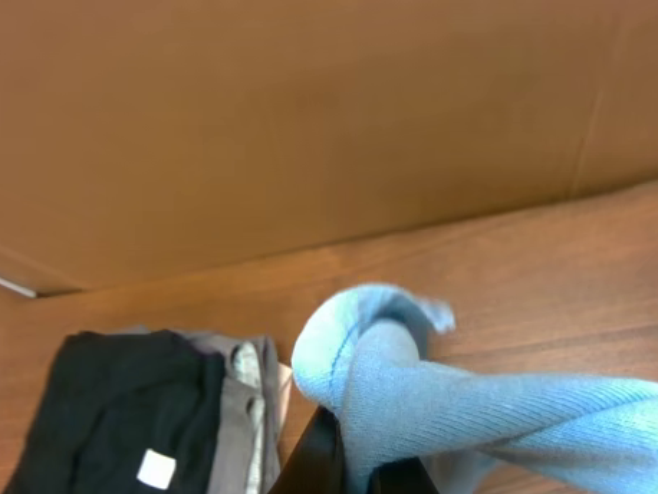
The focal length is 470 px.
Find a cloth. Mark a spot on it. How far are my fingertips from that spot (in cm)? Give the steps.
Where the fingertips would meet: pixel (354, 425), depth: about 9.5 cm
Cloth: pixel (132, 389), depth: about 43.1 cm
Forward = object depth - fingertip depth = 43.1 - 9.5 = 33.6 cm
Right of the fingertips: about -20.9 cm
Down from the fingertips: about 8.7 cm
Straight-line distance = sqrt(forward^2 + right^2 + down^2) = sqrt(33.6^2 + (-20.9)^2 + 8.7^2) = 40.5 cm
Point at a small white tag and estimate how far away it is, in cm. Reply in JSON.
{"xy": [158, 465], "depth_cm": 43.0}
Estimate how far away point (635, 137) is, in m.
0.472
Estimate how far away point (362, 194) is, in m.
0.516
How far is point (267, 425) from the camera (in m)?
0.476
